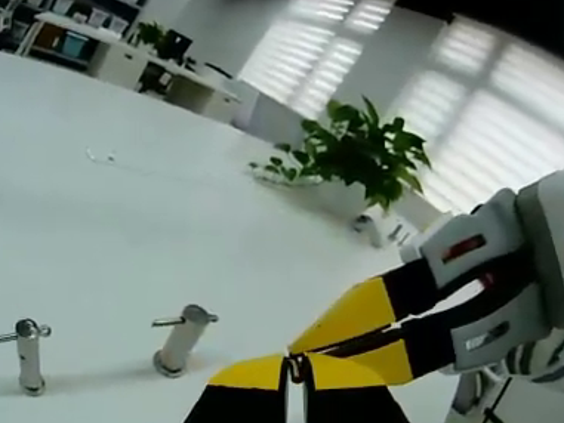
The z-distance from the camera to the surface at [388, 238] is 1.12m.
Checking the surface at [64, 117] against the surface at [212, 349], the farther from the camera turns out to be the surface at [64, 117].
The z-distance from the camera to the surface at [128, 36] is 3.84m.
